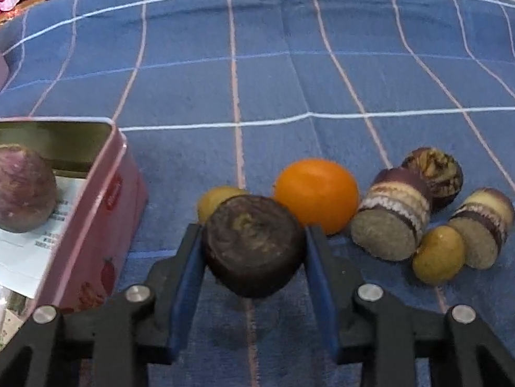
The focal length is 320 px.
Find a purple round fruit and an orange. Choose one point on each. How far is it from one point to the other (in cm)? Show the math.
Purple round fruit: at (15, 182), depth ≈ 12.3 cm
Orange: at (319, 190), depth ≈ 13.5 cm
Difference in the image plane ≈ 14.4 cm
Depth difference = 13.5 − 12.3 = 1.2 cm
Total distance = √(difference in the image plane² + depth difference²) = √(14.4² + 1.2²) = 14.4 cm
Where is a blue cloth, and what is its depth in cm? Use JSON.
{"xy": [351, 67], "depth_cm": 25.6}
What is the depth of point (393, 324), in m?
0.063
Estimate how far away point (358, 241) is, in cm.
13.9
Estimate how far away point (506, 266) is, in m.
0.121
